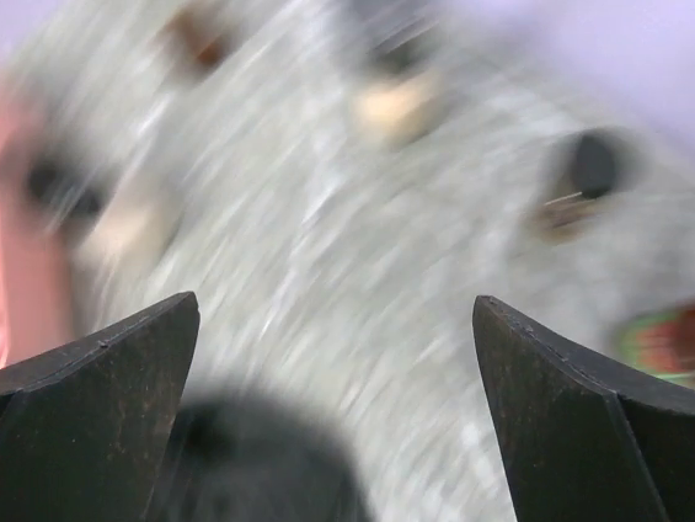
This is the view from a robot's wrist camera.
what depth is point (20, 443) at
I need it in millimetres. Estimated at 74 millimetres.
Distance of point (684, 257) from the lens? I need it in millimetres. I'd say 344 millimetres.
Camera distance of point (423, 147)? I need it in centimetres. Roughly 39.9 centimetres.
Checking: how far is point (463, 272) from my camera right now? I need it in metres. I'd say 0.370 metres.
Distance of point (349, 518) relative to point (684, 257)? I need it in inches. Estimated: 11.8 inches.
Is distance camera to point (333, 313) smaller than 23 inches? yes
